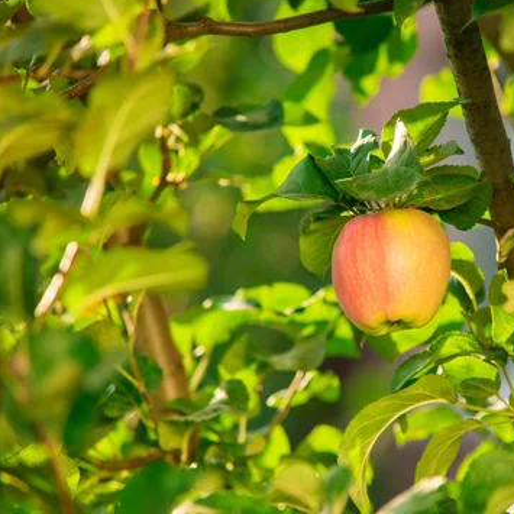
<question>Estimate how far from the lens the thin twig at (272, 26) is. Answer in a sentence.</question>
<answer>Its depth is about 102 centimeters.</answer>
